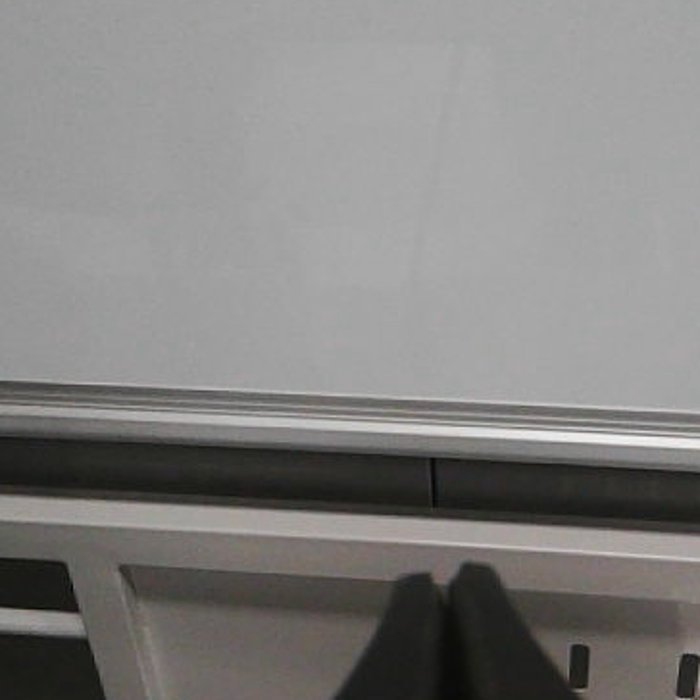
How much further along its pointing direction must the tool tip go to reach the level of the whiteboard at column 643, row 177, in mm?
The whiteboard at column 643, row 177 is 157 mm ahead.
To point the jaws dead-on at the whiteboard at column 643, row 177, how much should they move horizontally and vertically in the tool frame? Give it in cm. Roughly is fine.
The sideways and vertical offset from the gripper's axis to the whiteboard at column 643, row 177 is 5 cm to the right and 3 cm up.
